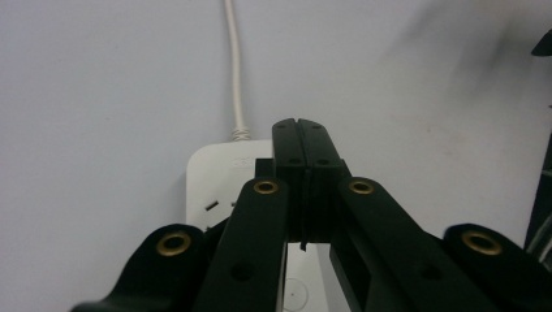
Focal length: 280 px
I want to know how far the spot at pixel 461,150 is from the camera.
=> About 22.2 centimetres.
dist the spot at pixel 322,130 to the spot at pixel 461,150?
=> Straight line: 17.6 centimetres.
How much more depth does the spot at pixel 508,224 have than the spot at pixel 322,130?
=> My estimate is 9.1 centimetres.
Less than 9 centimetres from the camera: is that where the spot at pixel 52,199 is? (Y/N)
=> N
